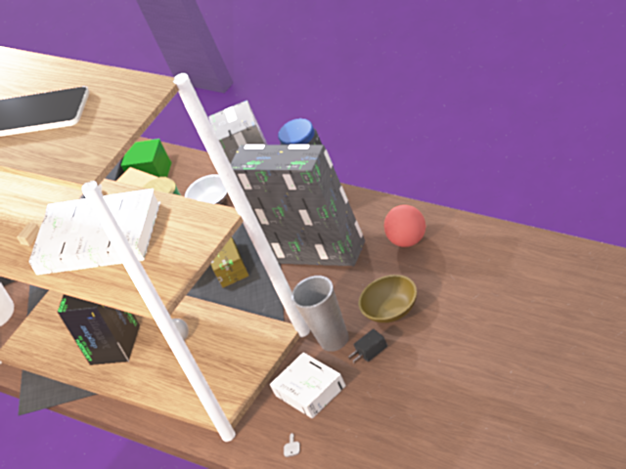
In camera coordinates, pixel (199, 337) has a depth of 2.9 m.
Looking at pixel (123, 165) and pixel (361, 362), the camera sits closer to pixel (361, 362).
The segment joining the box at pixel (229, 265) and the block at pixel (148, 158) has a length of 0.3 m.
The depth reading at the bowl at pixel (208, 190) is 3.2 m.
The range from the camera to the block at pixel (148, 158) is 3.2 m.
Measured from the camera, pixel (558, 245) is 2.8 m away.
